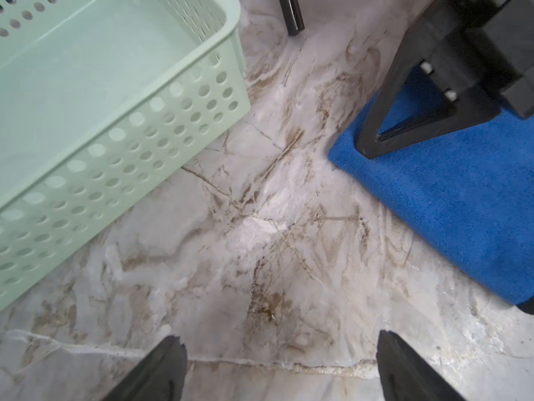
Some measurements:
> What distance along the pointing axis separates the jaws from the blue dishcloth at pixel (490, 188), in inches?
About 3.7in.
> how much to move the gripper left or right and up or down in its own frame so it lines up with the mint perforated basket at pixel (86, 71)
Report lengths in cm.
It's 19.8cm left and 8.5cm up.
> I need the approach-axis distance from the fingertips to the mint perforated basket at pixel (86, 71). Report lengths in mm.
Still 219mm.
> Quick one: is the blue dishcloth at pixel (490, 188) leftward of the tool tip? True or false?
false
